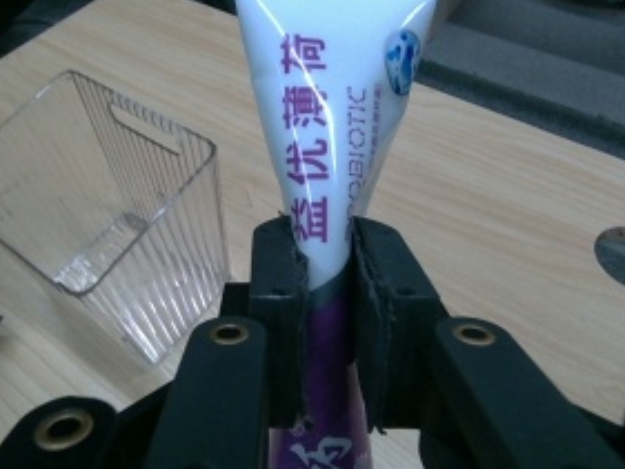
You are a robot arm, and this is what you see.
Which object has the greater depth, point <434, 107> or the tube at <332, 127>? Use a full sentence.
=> Of point <434, 107> and the tube at <332, 127>, the more remote from the camera is point <434, 107>.
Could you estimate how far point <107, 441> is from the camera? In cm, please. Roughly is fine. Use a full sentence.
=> From the viewpoint of this photo, point <107, 441> is 5cm away.
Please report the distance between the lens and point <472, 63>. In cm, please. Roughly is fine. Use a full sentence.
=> Point <472, 63> has a depth from the camera of 141cm.
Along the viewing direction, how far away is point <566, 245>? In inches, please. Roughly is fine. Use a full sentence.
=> The distance from the camera to point <566, 245> is 13in.
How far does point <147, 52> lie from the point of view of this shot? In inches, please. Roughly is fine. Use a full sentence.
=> Point <147, 52> is at a depth of 18in.
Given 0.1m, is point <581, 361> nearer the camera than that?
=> No
